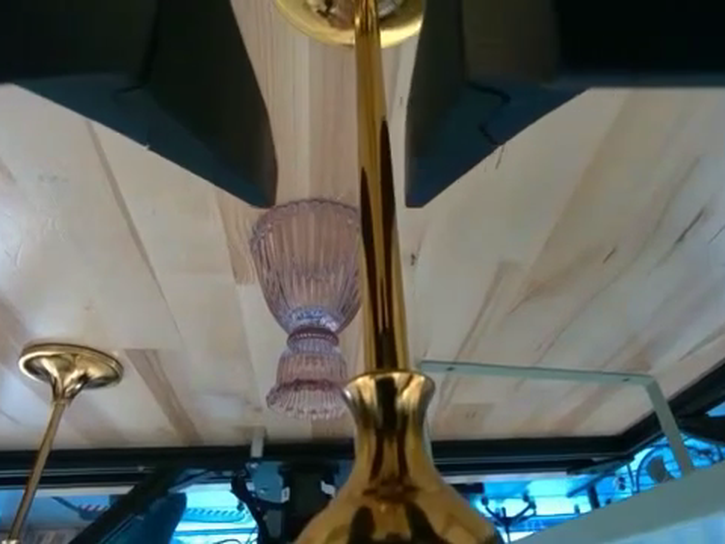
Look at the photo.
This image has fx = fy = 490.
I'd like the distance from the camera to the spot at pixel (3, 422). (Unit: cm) 45.9 cm from the camera.
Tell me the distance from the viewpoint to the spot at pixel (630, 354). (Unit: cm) Around 40.1 cm.
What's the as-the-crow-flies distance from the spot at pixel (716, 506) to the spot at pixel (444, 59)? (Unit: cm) Roughly 14.3 cm.
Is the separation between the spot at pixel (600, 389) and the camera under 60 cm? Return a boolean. true
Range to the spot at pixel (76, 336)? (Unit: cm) 34.0 cm.
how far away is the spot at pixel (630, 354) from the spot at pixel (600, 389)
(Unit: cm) Somewhere around 7.2 cm.
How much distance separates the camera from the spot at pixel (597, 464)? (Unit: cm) 59.7 cm from the camera.
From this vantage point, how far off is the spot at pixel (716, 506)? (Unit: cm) That's 13.0 cm.
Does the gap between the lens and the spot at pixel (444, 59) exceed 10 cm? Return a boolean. false
